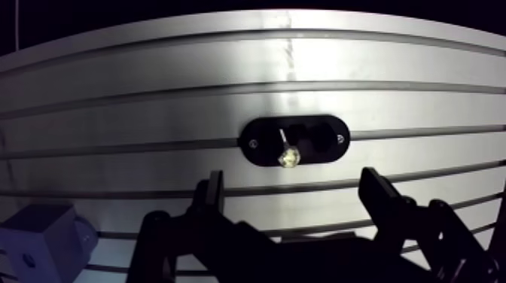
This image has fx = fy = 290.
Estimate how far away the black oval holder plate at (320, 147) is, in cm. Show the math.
Real span ≈ 10.7 cm
Opposite edges: (237, 143), (350, 138)
Span in the image = √((350 - 237)² + (143 - 138)²) = 113 px
Distance from the camera = focal length × real span / span in the image = 290 × 10.7 / 113 = 27.5 cm
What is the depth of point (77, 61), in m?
0.254
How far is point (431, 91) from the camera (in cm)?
26.1
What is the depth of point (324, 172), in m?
0.279
